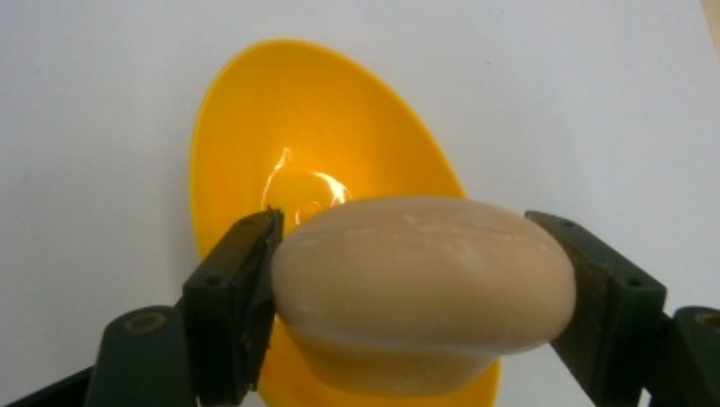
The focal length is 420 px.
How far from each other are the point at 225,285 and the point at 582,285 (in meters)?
0.063

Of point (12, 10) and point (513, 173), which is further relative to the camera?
point (513, 173)

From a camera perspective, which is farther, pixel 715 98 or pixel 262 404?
pixel 715 98

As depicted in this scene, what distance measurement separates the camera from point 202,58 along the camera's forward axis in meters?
0.168

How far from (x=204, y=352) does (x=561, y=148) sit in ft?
0.654

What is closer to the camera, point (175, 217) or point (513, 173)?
point (175, 217)

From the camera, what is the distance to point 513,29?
212 mm

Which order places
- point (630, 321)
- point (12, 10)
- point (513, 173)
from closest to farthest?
point (630, 321)
point (12, 10)
point (513, 173)

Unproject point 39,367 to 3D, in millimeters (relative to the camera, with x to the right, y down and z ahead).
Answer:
(-110, 56, 142)

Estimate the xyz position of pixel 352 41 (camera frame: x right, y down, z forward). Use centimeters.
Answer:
(-0.3, -7.2, 18.7)

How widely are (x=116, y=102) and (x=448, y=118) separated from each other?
0.139 m

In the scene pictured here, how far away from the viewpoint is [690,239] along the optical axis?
229mm

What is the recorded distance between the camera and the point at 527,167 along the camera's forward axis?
0.672 feet

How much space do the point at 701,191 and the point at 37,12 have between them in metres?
0.331

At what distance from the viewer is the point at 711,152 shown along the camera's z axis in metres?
0.242

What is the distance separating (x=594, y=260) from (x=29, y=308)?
0.567ft

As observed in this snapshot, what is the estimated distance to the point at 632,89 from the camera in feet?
0.753

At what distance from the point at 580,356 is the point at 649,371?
0.42 inches

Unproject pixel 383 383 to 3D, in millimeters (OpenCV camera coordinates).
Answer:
(5, 37, 84)

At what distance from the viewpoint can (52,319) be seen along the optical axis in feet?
0.473

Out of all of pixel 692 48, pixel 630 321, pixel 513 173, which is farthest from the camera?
pixel 692 48

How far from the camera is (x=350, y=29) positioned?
187mm

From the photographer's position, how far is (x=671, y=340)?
6.4 centimetres
